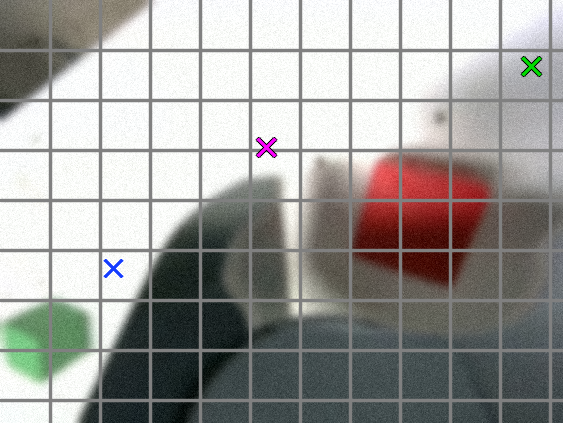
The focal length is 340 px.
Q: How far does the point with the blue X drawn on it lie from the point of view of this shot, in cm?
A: It's roughly 25.3 centimetres from the lens.
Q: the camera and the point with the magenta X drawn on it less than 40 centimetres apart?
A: yes
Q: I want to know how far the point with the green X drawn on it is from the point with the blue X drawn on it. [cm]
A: Best guess: 27.0 centimetres.
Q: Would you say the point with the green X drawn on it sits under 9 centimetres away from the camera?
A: no
